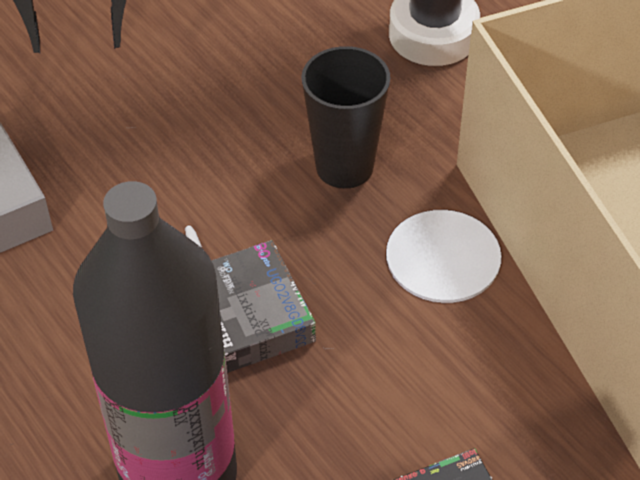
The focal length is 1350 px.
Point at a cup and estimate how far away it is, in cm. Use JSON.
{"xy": [345, 126], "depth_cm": 110.5}
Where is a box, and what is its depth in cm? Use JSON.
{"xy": [260, 307], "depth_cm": 106.6}
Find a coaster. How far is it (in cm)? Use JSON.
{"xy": [443, 256], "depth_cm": 112.6}
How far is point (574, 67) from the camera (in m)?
1.147
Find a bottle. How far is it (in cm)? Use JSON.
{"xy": [155, 345], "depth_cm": 80.0}
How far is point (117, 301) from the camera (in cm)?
78.7
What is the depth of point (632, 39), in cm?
114.8
